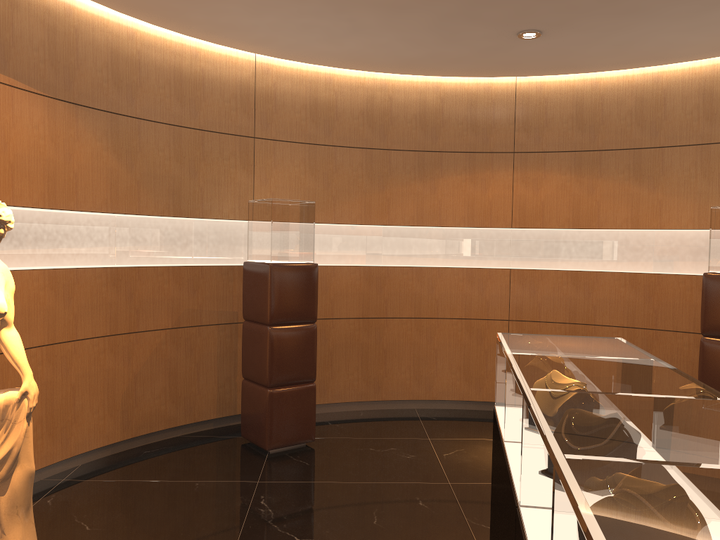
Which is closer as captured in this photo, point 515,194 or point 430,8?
point 430,8

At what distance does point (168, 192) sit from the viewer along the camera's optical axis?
5069 millimetres

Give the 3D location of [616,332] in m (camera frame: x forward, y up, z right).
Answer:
(5.90, -0.60, 2.42)

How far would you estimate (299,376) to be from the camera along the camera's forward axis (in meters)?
4.99

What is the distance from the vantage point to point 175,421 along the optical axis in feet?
17.1

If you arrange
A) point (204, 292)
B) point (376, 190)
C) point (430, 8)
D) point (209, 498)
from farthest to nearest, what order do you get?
point (376, 190), point (204, 292), point (430, 8), point (209, 498)

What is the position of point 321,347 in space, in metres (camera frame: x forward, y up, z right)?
(6.02, -0.75, -0.37)

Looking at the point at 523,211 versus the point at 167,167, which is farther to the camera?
the point at 523,211

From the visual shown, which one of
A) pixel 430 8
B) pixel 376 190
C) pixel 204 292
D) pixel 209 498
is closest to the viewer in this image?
pixel 209 498

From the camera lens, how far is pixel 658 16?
4.41 meters

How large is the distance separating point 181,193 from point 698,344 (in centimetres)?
467

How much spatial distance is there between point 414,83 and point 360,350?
2691 millimetres

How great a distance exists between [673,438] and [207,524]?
295 centimetres

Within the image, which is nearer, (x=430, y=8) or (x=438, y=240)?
(x=430, y=8)

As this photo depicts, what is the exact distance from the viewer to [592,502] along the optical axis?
1.06 metres

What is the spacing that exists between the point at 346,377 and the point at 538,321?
1973 mm

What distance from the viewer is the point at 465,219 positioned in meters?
6.23

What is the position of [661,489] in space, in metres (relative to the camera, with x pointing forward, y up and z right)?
(1.12, -0.40, 0.54)

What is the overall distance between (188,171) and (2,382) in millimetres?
2166

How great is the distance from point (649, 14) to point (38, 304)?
182 inches

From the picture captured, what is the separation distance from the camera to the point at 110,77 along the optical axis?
4.60 m

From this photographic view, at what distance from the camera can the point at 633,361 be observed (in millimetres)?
2413

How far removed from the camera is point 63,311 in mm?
4332
